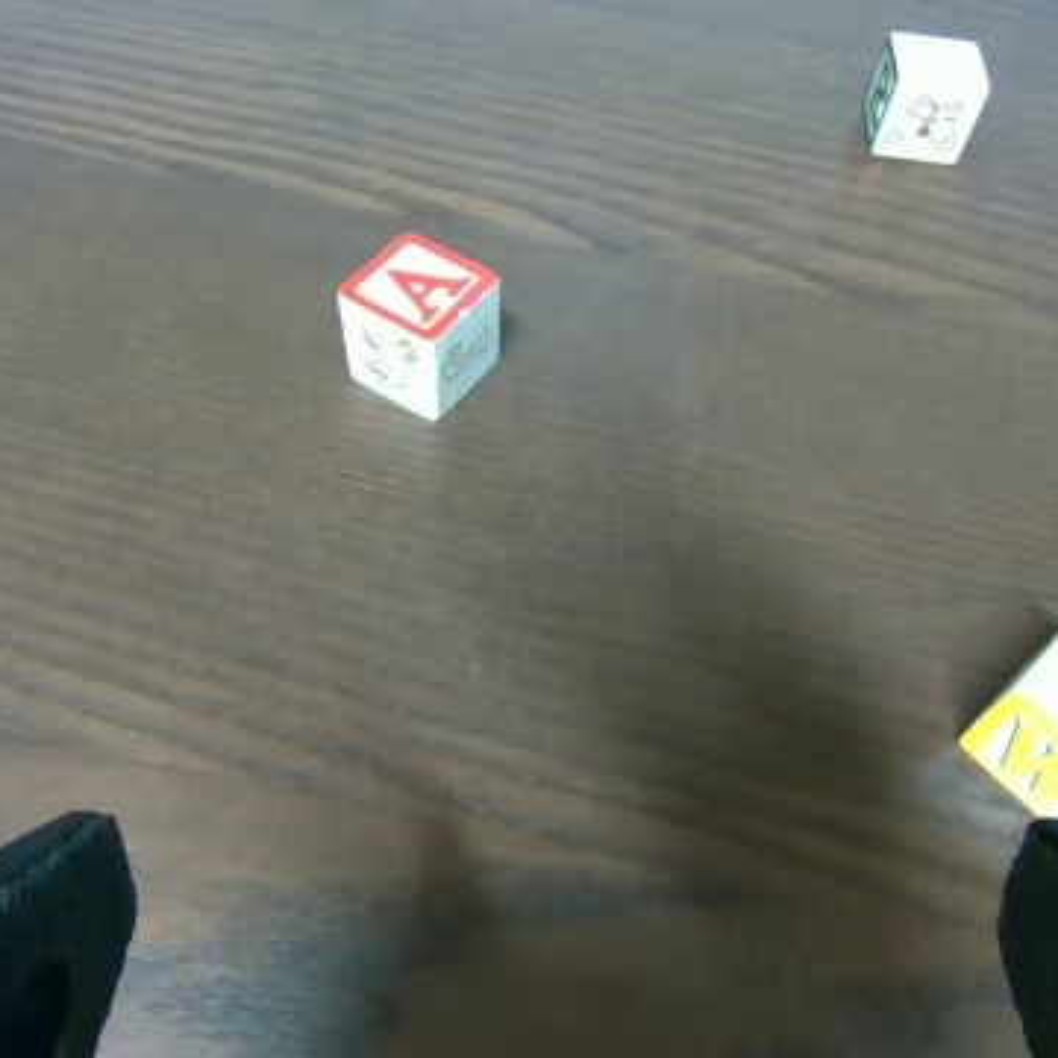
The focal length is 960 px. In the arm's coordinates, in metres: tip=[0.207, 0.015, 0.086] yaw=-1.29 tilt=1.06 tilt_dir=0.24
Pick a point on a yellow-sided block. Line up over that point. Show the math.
Yellow-sided block: at (1018, 745)
Going straight down, the gripper lands at: (512, 1013)
Error right in the picture ≈ 0.101 m
Error up in the picture ≈ 0.049 m
Picture right, in the arm's axes = (cos(yaw), sin(yaw)) = (cos(-1.29), sin(-1.29)) = (0.277, -0.961)
Picture up, in the arm's axes = (-sin(yaw), cos(yaw)) = (0.961, 0.277)
Move = error right * picture right + error up * picture up = 0.101 * (0.277, -0.961) + 0.049 * (0.961, 0.277) = (0.075, -0.083) m
New position = tip + move = (0.207, 0.015) + (0.075, -0.083) = (0.282, -0.068) m
Distance to move = sqrt(0.075^2 + (-0.083)^2) = 0.112 m
Lined up before the move (within 0.02 m)? 0.112 >= 0.02, so no
